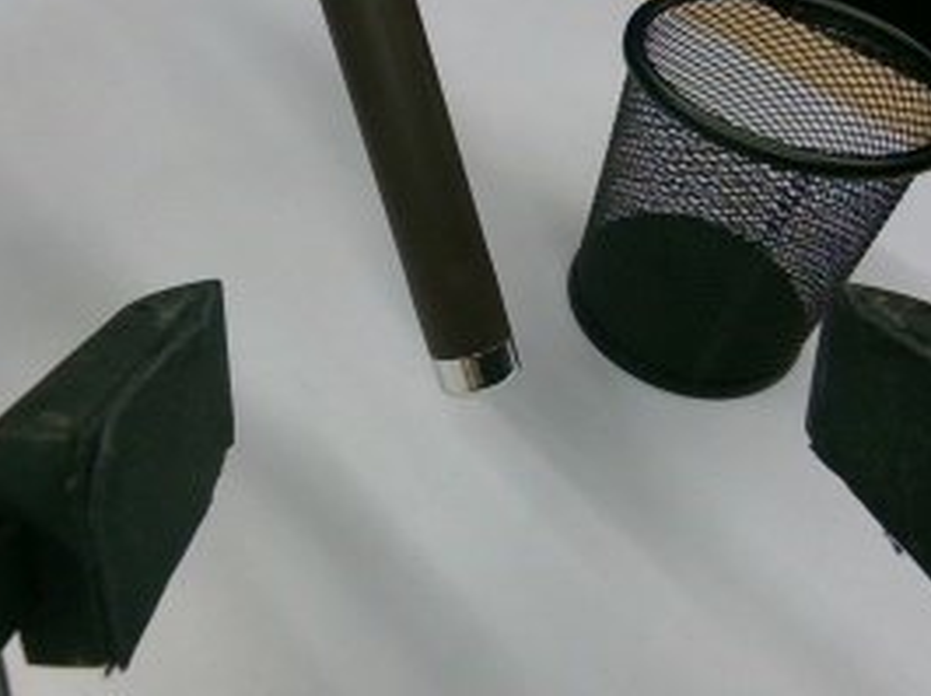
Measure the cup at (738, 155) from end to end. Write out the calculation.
Actual span ≈ 12.6 cm
Edges: (595, 343), (853, 7)
Span in pixels = √((853 - 595)² + (343 - 7)²) = 424 px
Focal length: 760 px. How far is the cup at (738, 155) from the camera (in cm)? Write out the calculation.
Depth = focal length × actual span / span in pixels = 760 × 12.6 / 424 = 22.6 cm
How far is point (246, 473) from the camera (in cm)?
21.3
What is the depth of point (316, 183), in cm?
30.0
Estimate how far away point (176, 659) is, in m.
0.179
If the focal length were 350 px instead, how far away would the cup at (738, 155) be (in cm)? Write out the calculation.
Depth = focal length × actual span / span in pixels = 350 × 12.6 / 424 = 10.4 cm
